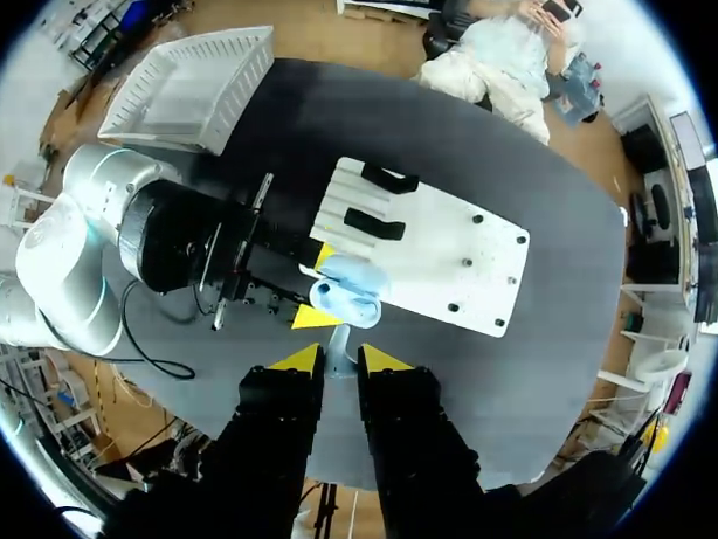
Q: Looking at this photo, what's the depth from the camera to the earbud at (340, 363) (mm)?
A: Somewhere near 107 millimeters.
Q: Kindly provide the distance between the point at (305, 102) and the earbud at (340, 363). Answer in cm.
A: Around 36.4 centimeters.
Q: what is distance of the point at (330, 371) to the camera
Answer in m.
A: Approximately 0.105 meters.
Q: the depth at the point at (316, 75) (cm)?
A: Looks like 30.8 centimeters.
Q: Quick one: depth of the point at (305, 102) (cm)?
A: Depth: 30.7 centimeters.
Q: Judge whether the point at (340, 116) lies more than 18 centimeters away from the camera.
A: Yep
